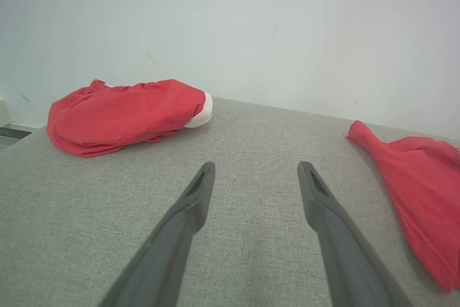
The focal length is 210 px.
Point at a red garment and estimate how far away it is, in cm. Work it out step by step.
Pixel: (126, 115)
Endpoints: (46, 130), (204, 91)
Span in pixels = sqrt((204 - 46)^2 + (130 - 91)^2) = 163 px
True span: about 19.3 cm
Distance = focal length * true span / span in pixels = 210 * 19.3 / 163 = 24.9 cm
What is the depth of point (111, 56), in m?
0.552
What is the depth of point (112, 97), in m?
0.247
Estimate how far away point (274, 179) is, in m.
0.235
